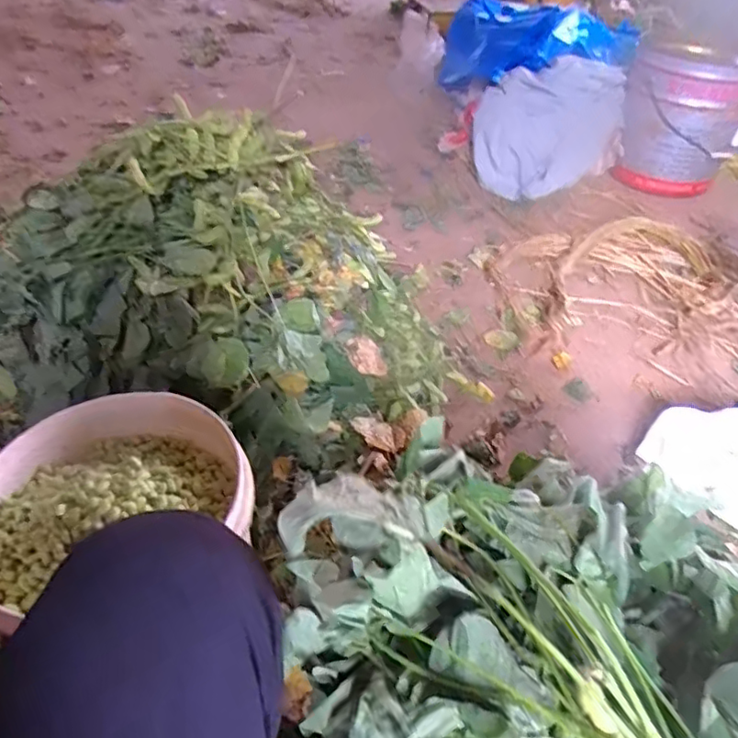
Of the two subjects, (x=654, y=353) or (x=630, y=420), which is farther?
(x=654, y=353)

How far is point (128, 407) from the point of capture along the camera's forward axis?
61.4 cm

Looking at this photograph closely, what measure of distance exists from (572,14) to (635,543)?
157.3 cm

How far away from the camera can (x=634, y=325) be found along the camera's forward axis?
1095mm

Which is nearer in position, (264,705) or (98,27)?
(264,705)

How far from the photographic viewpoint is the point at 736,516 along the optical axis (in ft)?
2.620

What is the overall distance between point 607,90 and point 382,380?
1062 mm

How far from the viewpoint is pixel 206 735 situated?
0.273 metres

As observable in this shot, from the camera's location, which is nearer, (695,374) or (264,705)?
(264,705)

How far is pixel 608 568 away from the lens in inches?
13.31

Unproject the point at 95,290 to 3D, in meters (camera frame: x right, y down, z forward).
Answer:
(-0.345, -0.099, 0.754)

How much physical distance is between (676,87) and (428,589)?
1414 millimetres

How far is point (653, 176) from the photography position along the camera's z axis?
55.90 inches

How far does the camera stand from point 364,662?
1.336 ft

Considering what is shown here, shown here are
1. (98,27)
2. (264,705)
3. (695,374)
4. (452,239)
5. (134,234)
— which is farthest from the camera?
(98,27)

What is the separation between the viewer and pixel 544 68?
151.1 centimetres

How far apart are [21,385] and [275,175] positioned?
17.42 inches

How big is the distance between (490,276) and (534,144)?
0.479 metres

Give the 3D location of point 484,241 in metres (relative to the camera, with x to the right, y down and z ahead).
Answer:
(0.245, -0.270, 1.273)

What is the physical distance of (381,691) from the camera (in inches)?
15.00

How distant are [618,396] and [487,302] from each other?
11.47 inches

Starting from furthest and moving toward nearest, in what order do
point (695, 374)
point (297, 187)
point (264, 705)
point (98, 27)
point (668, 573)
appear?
1. point (98, 27)
2. point (695, 374)
3. point (297, 187)
4. point (668, 573)
5. point (264, 705)

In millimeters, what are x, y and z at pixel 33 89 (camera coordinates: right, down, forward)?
(-916, -763, 1635)
